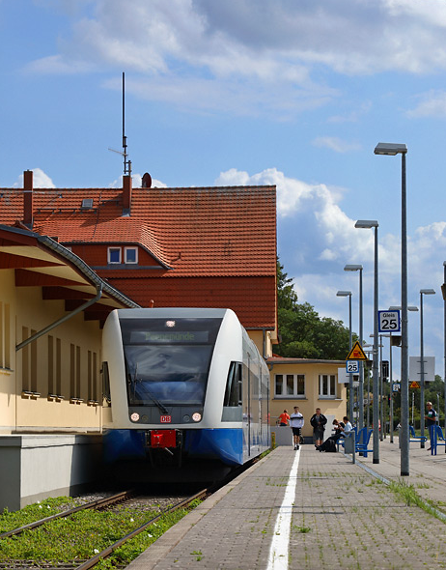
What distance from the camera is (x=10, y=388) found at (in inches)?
924

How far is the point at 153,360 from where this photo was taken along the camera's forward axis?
2089 cm

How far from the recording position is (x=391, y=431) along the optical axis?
58.0m

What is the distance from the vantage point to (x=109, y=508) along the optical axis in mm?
17728

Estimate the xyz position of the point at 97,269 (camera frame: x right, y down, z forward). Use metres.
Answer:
(-6.08, -0.77, 55.15)

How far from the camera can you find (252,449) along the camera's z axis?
26981 mm

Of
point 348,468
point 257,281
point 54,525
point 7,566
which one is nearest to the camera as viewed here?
point 7,566

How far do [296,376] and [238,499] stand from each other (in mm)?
51702

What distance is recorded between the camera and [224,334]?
21.3m

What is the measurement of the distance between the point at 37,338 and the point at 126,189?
34657 millimetres

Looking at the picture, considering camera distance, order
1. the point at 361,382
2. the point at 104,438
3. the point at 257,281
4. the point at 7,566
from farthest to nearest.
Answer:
the point at 257,281
the point at 361,382
the point at 104,438
the point at 7,566

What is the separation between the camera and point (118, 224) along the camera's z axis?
57.6 meters

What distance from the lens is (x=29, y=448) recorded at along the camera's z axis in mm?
17070

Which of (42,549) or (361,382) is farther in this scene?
(361,382)

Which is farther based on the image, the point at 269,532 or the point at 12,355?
the point at 12,355

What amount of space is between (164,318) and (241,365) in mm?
2334

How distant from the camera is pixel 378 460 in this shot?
105 ft

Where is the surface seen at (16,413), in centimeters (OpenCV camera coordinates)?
(-436, 271, 2410)

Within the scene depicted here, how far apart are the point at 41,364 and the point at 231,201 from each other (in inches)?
1277

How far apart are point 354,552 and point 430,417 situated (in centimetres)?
4092

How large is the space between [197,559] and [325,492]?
8.89 metres

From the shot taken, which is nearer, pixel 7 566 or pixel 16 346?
pixel 7 566

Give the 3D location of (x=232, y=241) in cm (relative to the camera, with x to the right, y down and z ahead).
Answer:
(46, -220, 5733)
